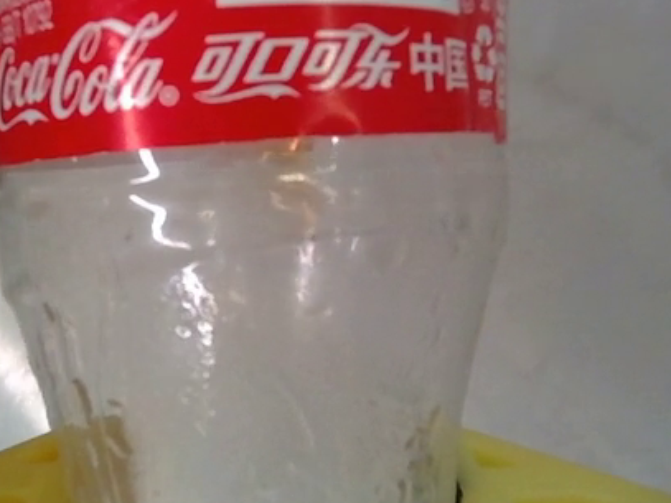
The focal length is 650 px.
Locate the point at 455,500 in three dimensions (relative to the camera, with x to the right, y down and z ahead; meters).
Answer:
(0.013, 0.028, 0.077)

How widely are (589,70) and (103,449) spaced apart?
0.287 metres

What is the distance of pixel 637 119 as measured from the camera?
0.968ft

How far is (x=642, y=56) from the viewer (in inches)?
11.70

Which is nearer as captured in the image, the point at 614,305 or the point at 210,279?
the point at 210,279

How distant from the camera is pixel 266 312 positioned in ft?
0.198

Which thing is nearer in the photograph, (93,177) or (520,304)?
(93,177)

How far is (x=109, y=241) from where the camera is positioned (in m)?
0.060

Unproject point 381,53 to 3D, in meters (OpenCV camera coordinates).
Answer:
(0.004, -0.018, 0.060)

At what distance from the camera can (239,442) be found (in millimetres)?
60

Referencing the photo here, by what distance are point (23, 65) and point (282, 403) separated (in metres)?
0.041

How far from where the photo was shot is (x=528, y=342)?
0.941 ft

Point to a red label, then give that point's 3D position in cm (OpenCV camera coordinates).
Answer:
(244, 65), at (-0.8, -1.6, 5.6)

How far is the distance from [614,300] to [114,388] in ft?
0.874

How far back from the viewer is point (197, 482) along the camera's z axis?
0.060 meters

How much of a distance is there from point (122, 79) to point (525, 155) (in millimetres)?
258

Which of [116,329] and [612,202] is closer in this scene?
[116,329]

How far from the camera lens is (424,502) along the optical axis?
0.069 metres
